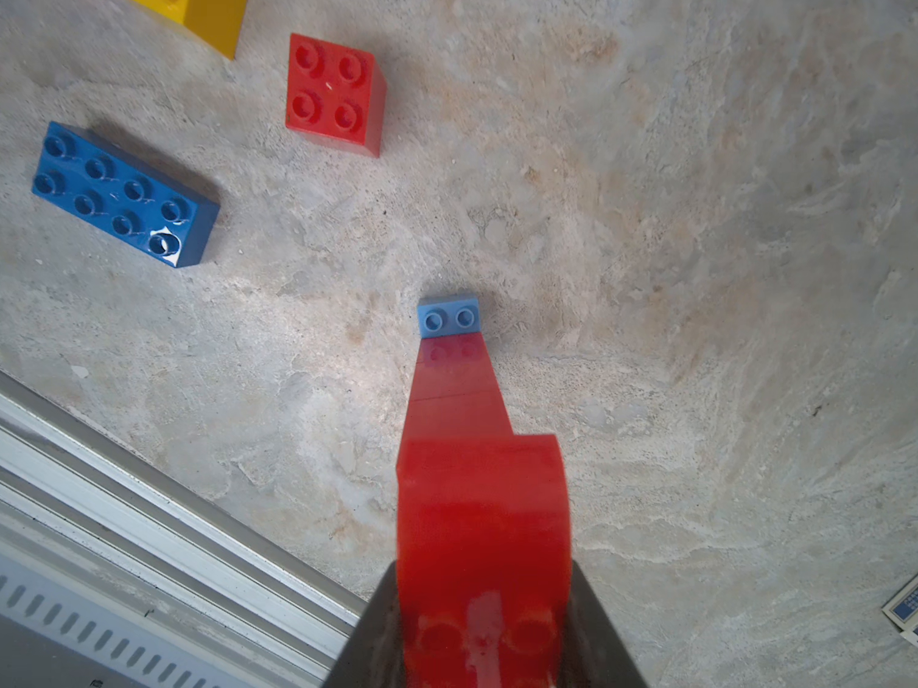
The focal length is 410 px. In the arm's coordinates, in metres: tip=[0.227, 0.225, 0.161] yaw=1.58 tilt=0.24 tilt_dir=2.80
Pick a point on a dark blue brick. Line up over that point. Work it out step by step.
Dark blue brick: pixel (91, 177)
Going straight down, the gripper lands at: (485, 575)
Offset right in the image ≈ -0.162 m
Offset up in the image ≈ 0.094 m
Image right, in the arm's axes = (cos(yaw), sin(yaw)) = (cos(1.58), sin(1.58)) = (-0.009, 1.000)
Image up, in the arm's axes = (-sin(yaw), cos(yaw)) = (-1.000, -0.009)
Move = offset right * image right + offset up * image up = -0.162 * (-0.009, 1.000) + 0.094 * (-1.000, -0.009) = (-0.093, -0.163) m
Target = tip + move = (0.227, 0.225) + (-0.093, -0.163) = (0.134, 0.062) m
Distance to move = sqrt((-0.093)^2 + (-0.163)^2) = 0.188 m
Lined up already (within 0.02 m)? 0.188 >= 0.02, so no
